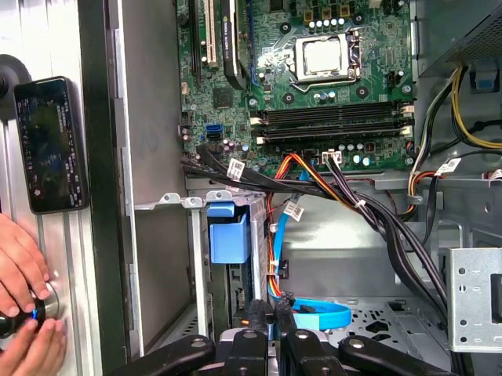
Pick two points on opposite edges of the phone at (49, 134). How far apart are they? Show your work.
Real size ≈ 16.5 cm
Endpoints: (41, 79), (62, 211)
Size in the image = √((62 − 41)² + (211 − 79)²) = 134 px
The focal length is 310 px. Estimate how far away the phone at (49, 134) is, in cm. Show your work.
Distance = focal length × real size ÷ size in the image = 310 × 16.5 ÷ 134 = 38.2 cm
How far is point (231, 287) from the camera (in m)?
0.207
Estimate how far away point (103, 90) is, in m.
0.193
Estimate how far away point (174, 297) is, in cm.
30.8
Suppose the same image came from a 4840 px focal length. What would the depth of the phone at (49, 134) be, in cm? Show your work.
Distance = focal length × real size ÷ size in the image = 4840 × 16.5 ÷ 134 = 596.0 cm
